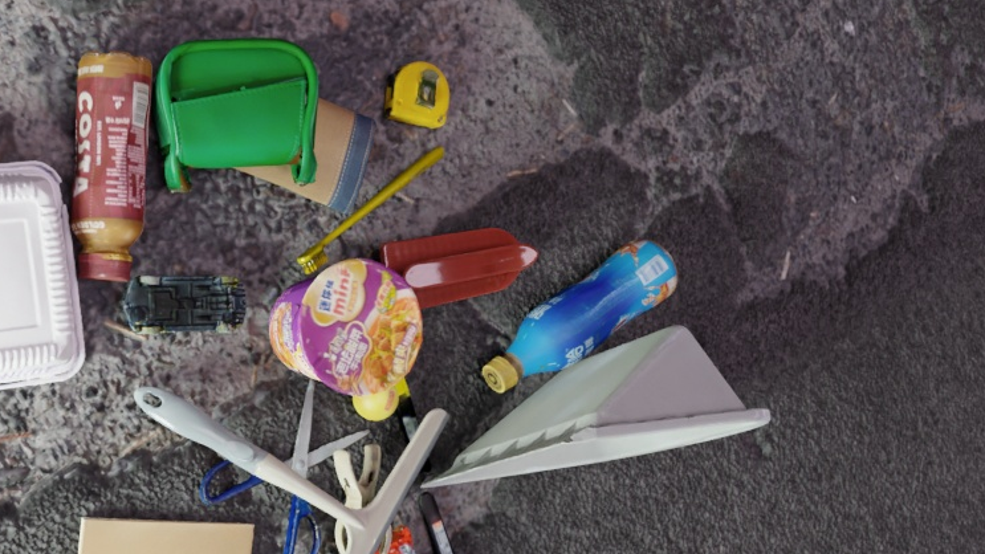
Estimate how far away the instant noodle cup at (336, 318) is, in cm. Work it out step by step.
Endpoints: (268, 326), (423, 326)
Real size ≈ 12.9 cm
Size in pixels = 423 − 268 = 155 px
Focal length ≈ 1220 px
Distance from the camera = focal length × real size / size in pixels = 1220 × 12.9 / 155 = 101.5 cm
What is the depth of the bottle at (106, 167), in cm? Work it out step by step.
Endpoints: (115, 53), (105, 280)
Real size ≈ 17.8 cm
Size in pixels = √((115 − 105)² + (280 − 53)²) = 227 px
Distance from the camera = focal length × real size / size in pixels = 1220 × 17.8 / 227 = 95.7 cm
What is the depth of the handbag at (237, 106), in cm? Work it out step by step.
Endpoints: (156, 115), (316, 115)
Real size ≈ 12.9 cm
Size in pixels = 316 − 156 = 160 px
Distance from the camera = focal length × real size / size in pixels = 1220 × 12.9 / 160 = 98.4 cm
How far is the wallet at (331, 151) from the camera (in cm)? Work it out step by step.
Endpoints: (237, 168), (346, 215)
Real size ≈ 10.1 cm
Size in pixels = √((346 − 237)² + (215 − 168)²) = 119 px
Distance from the camera = focal length × real size / size in pixels = 1220 × 10.1 / 119 = 103.5 cm
